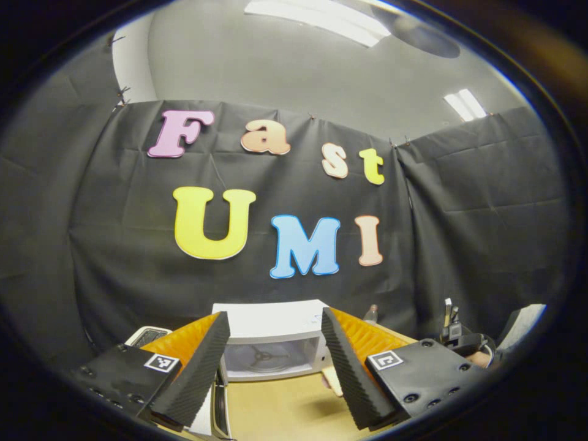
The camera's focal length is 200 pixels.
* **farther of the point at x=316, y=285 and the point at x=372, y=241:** the point at x=372, y=241
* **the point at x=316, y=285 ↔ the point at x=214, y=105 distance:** 124 centimeters
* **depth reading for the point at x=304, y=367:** 49 centimeters
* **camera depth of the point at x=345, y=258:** 97 centimeters
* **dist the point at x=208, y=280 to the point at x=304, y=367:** 53 centimeters
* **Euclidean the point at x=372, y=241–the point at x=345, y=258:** 22 centimeters
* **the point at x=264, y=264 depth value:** 81 centimeters
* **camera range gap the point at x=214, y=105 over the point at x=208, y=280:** 19 centimeters
